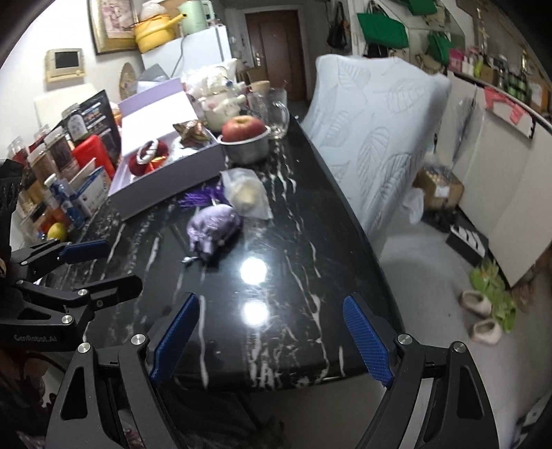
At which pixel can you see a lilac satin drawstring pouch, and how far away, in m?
[213, 228], 0.228 m

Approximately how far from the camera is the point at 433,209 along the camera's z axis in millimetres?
1145

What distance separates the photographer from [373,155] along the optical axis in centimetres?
36.9

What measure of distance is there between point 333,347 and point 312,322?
0.098 ft

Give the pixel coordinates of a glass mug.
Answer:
(276,114)

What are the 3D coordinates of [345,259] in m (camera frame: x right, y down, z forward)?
(0.079, 0.025, 0.216)

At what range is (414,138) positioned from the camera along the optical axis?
26.3cm

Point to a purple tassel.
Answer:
(200, 197)

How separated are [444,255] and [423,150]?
108.1 centimetres

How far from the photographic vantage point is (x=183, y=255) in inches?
9.77

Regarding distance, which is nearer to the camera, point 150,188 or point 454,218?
point 150,188

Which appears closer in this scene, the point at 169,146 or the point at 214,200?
the point at 214,200

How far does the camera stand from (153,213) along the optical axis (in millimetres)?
321

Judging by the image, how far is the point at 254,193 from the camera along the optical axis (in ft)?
0.842

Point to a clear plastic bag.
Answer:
[246,197]

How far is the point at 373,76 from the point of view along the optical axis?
0.351 m

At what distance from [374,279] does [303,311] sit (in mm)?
80

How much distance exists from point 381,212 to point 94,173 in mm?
655

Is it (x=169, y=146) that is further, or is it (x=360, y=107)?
(x=169, y=146)

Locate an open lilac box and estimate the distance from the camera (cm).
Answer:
[165, 190], 33.4 cm

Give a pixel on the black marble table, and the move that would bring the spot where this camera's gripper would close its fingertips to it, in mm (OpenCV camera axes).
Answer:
(303, 242), offset (35, -29, 109)

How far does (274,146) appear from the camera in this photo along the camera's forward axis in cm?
41.8

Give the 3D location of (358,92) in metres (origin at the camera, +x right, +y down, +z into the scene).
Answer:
(0.208, -0.345, 0.395)
